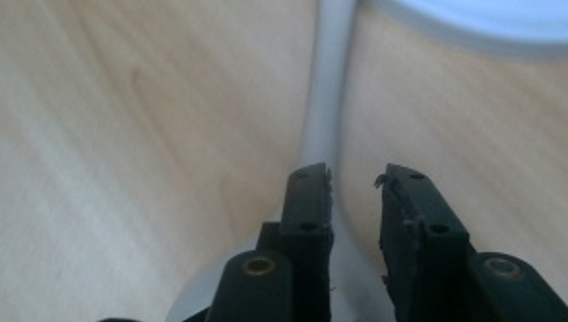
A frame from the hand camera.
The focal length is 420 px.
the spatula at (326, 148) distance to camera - 15.8 cm
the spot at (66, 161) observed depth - 16.1 cm
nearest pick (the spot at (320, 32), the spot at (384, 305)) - the spot at (384, 305)
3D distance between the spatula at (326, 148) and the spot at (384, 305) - 6.1 cm
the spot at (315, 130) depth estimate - 16.0 cm
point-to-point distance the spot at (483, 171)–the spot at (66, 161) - 15.7 cm
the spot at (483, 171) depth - 15.7 cm
